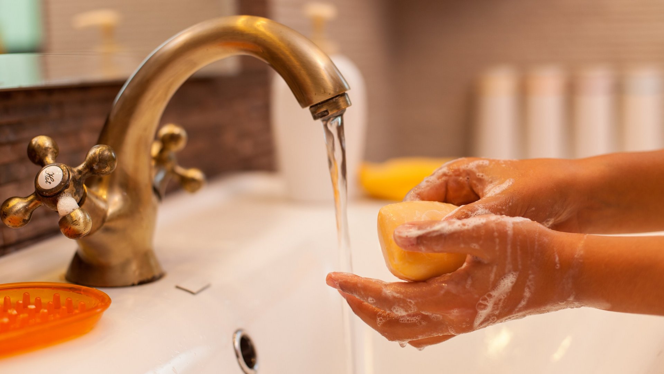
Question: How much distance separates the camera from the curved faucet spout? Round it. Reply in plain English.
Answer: The camera is 55 centimeters from the curved faucet spout.

